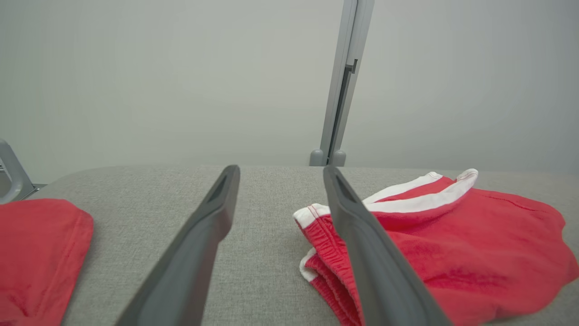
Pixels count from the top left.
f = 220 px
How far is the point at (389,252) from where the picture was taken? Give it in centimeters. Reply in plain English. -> Its depth is about 6.3 cm.
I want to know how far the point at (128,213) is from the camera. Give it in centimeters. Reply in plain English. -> I'd say 25.1 cm.
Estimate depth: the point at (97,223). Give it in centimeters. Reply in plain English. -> The camera is 23.6 cm from the point at (97,223).
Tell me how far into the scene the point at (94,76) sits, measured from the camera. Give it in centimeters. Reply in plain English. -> That's 53.7 cm.
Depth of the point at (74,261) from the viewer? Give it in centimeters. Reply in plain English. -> Around 17.8 cm.
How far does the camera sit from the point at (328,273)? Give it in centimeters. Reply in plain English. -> Depth: 17.0 cm.
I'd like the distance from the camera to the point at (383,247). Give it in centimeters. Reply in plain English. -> Maybe 6.4 cm.
